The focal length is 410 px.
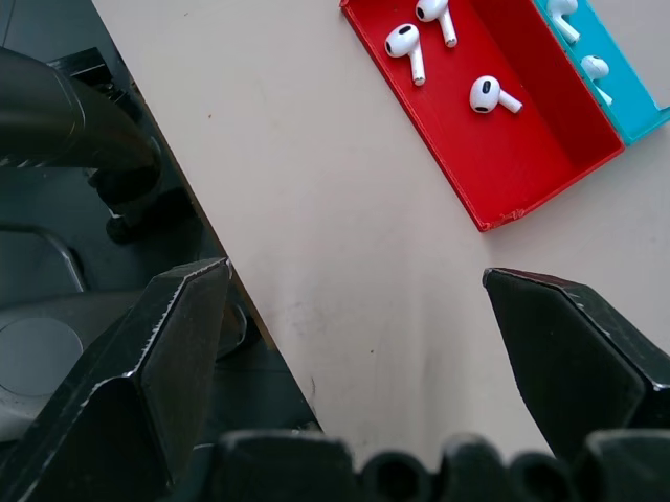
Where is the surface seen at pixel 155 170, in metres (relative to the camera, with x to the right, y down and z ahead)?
(-0.269, -0.121, 0.636)

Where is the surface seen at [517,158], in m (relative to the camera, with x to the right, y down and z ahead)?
(0.103, -0.050, 0.226)

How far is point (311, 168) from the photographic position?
20.4cm

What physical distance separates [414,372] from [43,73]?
17.27 inches

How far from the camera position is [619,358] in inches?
2.42

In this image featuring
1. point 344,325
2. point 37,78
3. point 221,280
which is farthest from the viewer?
point 37,78

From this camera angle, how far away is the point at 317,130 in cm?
20.8

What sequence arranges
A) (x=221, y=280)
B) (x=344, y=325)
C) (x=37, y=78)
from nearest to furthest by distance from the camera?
(x=221, y=280), (x=344, y=325), (x=37, y=78)

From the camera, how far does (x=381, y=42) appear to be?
22.4 centimetres

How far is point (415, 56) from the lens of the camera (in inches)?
8.65

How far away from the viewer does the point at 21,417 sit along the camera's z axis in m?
0.304

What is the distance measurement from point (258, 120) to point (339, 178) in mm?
49

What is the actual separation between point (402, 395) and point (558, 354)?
128 millimetres

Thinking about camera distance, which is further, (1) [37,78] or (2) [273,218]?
(1) [37,78]

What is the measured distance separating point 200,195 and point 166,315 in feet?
0.441

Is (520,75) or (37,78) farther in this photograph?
(37,78)

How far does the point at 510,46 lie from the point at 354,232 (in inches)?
5.49

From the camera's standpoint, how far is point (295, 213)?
19.9cm

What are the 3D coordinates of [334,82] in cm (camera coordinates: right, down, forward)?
(0.3, -8.7, 21.5)

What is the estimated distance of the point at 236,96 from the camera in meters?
0.203

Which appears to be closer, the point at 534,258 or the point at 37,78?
the point at 534,258

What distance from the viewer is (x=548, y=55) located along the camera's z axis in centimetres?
21.3

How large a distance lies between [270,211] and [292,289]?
3.8cm
